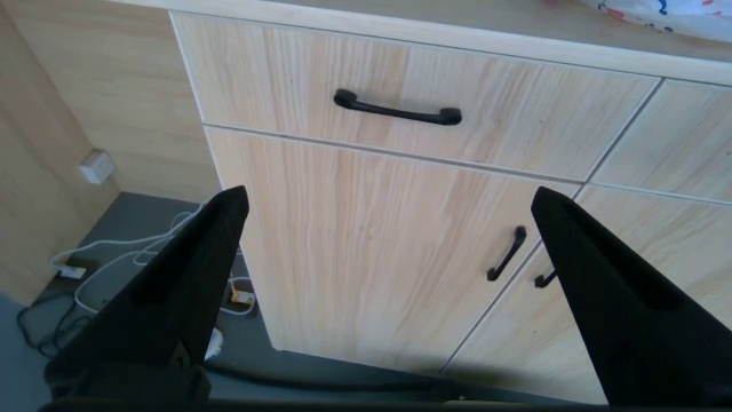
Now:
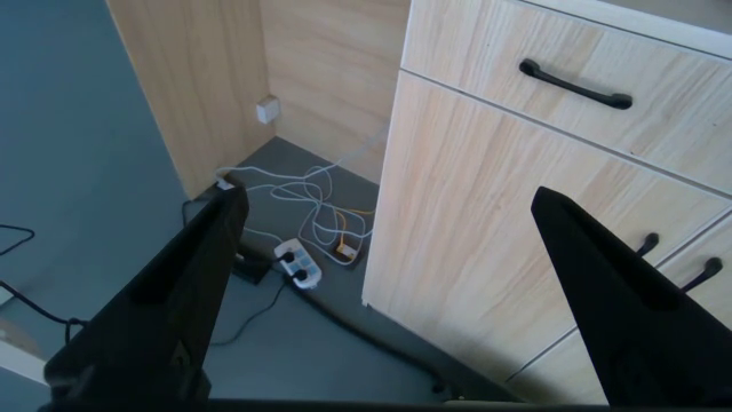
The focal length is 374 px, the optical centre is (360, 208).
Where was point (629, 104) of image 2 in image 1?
[459, 118]
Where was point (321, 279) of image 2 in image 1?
[224, 340]
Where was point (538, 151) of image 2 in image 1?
[387, 178]
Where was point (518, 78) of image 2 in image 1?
[338, 111]
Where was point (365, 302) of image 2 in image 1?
[278, 349]
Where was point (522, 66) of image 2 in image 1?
[337, 100]
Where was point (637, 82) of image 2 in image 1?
[460, 94]
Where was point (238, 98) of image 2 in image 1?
[50, 166]
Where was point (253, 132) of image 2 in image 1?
[87, 198]
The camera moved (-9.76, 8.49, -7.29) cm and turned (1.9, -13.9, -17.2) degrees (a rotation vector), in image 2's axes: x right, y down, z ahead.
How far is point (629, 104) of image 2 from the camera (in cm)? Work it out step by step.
In image 1: (459, 118)
Lens distortion: small
Corrected for the turn = (459, 118) rotated by (-1.9, 13.9, 17.2) degrees = (586, 173)
Disparity in y = 173 - 104 = 69 px
Pixels from centre = 173 - 208 = -35 px
Depth = (focal length × move down - pixels from centre × move ahead) / disparity = (374 × 8.49 - (-35) × (-7.29)) / 69 = (3175.26 - 255.15) / 69 = 2920.11 / 69 = 42.3 cm
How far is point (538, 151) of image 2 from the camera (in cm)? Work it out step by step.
In image 1: (387, 178)
Lens distortion: small
Corrected for the turn = (387, 178) rotated by (-1.9, 13.9, 17.2) degrees = (487, 213)
Disparity in y = 213 - 151 = 62 px
Pixels from centre = 213 - 208 = 5 px
Depth = (focal length × move down - pixels from centre × move ahead) / disparity = (374 × 8.49 - 5 × (-7.29)) / 62 = (3175.26 - (-36.45)) / 62 = 3211.71 / 62 = 51.8 cm
